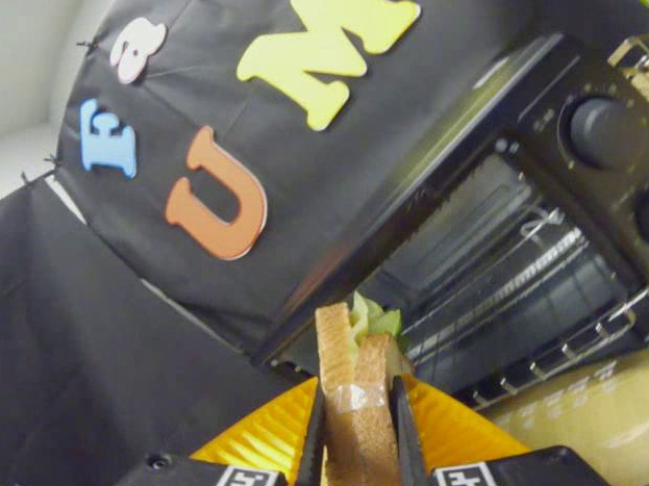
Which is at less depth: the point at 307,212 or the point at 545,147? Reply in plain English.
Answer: Going with the point at 545,147.
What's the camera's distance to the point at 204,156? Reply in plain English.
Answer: That's 0.783 meters.
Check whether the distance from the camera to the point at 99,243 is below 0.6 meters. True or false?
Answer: false
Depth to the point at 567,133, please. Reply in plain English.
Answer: Looks like 0.106 meters.
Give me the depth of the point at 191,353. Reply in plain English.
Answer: Its depth is about 0.877 meters.
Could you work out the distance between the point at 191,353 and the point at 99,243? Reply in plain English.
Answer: ~0.543 meters
